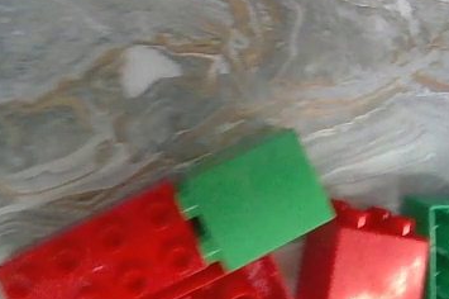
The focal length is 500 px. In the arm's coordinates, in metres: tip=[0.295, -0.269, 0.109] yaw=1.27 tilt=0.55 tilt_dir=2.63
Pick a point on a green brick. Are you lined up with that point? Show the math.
Green brick: pixel (254, 194)
Where the gripper would land: (202, 216)
Offset right in the picture: about 0.016 m
Offset up in the picture: about 0.006 m
Picture right, in the arm's axes = (cos(yaw), sin(yaw)) = (cos(1.27), sin(1.27)) = (0.296, 0.955)
Picture up, in the arm's axes = (-sin(yaw), cos(yaw)) = (-0.955, 0.296)
Move = offset right * picture right + offset up * picture up = 0.016 * (0.296, 0.955) + 0.006 * (-0.955, 0.296) = (-0.001, 0.017) m
New position = tip + move = (0.295, -0.269) + (-0.001, 0.017) = (0.294, -0.252) m
Length of the move = sqrt((-0.001)^2 + 0.017^2) = 0.017 m
Lined up (within 0.02 m)? 0.017 < 0.02, so yes
